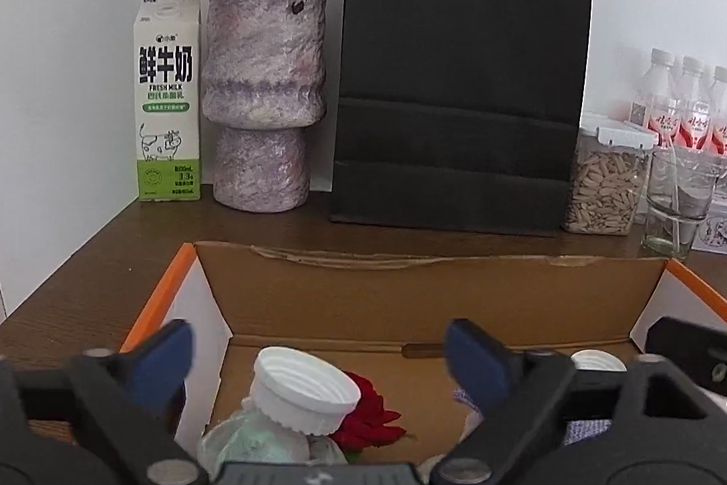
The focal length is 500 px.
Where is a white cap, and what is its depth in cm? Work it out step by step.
Location: (300, 391)
Opposite edges: (254, 371), (348, 413)
Size in the image = sqrt((348 - 254)^2 + (413 - 371)^2) = 103 px
True size ≈ 3.8 cm
Depth = focal length * true size / size in the image = 500 * 3.8 / 103 = 18.4 cm
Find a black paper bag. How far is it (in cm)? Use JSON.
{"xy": [464, 59], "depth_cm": 46.7}
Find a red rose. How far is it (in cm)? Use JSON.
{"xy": [363, 427], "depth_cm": 18.8}
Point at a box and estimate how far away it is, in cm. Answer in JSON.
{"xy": [375, 316], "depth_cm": 30.4}
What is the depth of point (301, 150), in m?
0.543
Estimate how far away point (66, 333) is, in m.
0.307
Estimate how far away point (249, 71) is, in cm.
47.0
